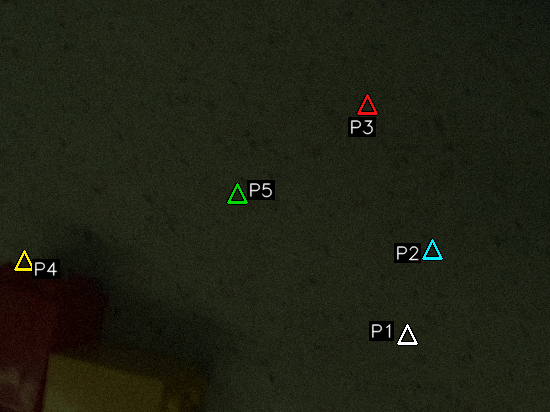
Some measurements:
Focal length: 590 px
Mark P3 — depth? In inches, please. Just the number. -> 7.5
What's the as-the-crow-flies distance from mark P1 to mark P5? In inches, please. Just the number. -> 2.8
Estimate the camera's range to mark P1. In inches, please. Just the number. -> 7.2
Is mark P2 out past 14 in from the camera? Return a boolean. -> False
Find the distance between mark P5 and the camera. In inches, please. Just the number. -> 7.8
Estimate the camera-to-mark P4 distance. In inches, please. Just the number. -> 8.4
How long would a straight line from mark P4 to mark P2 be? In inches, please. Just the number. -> 5.7
